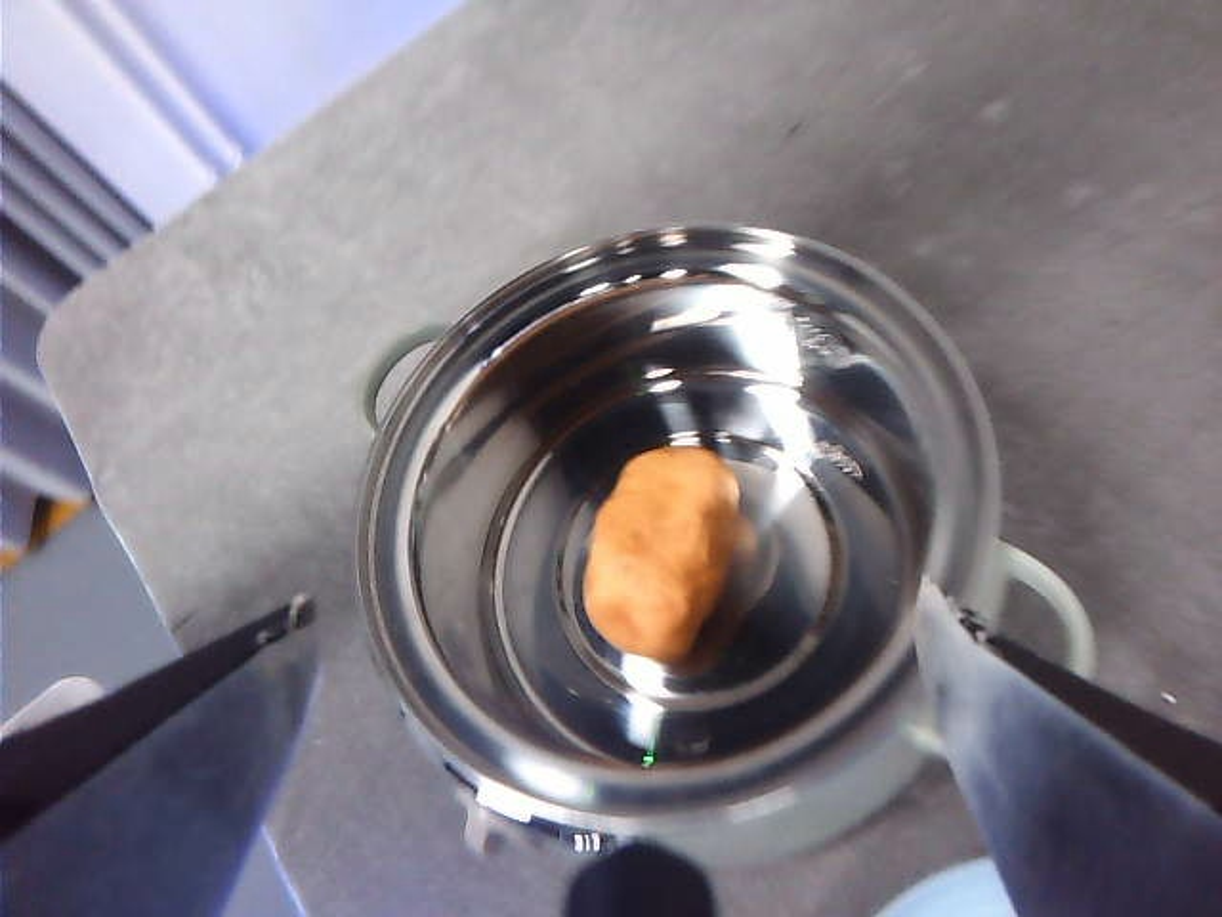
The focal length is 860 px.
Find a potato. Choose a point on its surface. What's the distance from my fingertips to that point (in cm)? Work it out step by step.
Where the fingertips would meet: pixel (625, 622), depth ≈ 13.4 cm
Potato: pixel (669, 526), depth ≈ 34.5 cm
Ahead = object depth − fingertip depth = 34.5 − 13.4 = 21.1 cm
Right of the fingertips ≈ 1.7 cm
Down from the fingertips ≈ 0.2 cm
Total distance = √(ahead² + right² + down²) = √(21.1² + 1.7² + 0.2²) = 21.2 cm
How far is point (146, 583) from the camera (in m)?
0.52
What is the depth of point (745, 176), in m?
0.56
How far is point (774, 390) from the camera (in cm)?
38.0
